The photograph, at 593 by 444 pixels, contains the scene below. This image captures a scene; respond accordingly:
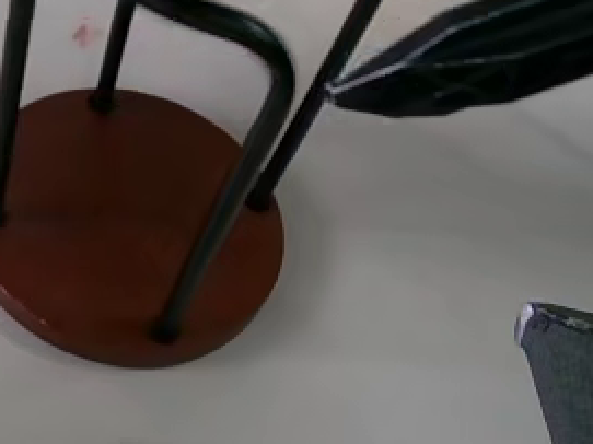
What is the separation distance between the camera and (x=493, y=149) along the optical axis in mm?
357

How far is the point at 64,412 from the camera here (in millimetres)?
230

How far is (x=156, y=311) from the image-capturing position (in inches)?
9.84

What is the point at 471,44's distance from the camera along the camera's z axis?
20.8 centimetres

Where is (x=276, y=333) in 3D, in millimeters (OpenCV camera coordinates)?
(-7, 35, 270)

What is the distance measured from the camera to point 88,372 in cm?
23.9

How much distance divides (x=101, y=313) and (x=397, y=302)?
102 millimetres

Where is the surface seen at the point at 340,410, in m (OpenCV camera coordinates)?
(0.013, 0.057, 0.264)

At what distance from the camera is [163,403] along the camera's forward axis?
24.3 cm

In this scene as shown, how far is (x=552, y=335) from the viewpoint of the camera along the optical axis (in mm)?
103

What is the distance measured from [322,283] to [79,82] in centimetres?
11.0

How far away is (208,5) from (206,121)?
0.475 ft

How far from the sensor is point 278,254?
0.909 ft

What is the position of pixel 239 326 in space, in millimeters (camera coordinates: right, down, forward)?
(-17, 32, 260)

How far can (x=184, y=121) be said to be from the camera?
0.295 metres
